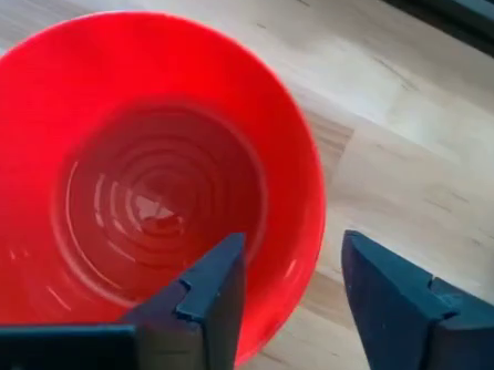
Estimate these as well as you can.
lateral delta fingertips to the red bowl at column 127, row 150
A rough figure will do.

0.07 m to the left

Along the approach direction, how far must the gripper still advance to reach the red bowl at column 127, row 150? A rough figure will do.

around 0.05 m

